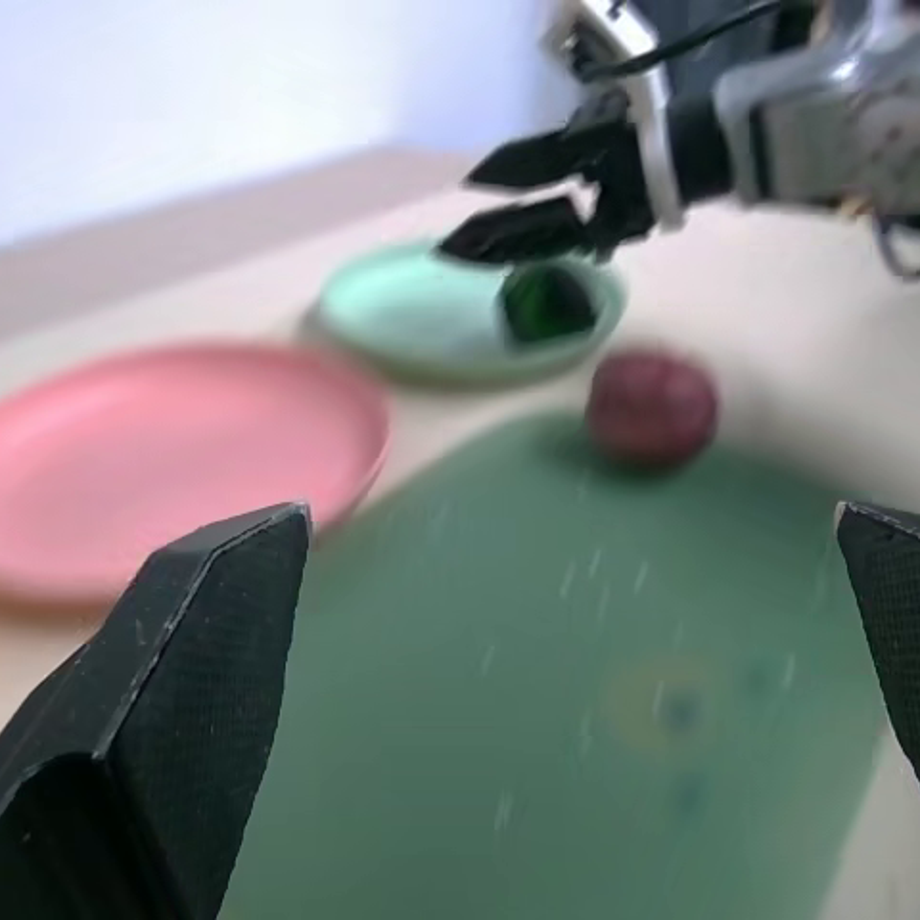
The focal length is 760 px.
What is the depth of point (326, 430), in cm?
36.8
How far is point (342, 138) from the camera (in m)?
0.856
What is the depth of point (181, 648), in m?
0.065
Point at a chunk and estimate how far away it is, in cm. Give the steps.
Location: (543, 305)
Edges: (502, 311), (586, 292)
Apparent size = √((586 − 502)² + (311 − 292)²) = 86 px
Actual size ≈ 4.9 cm
Depth = focal length × actual size / apparent size = 760 × 4.9 / 86 = 43.3 cm
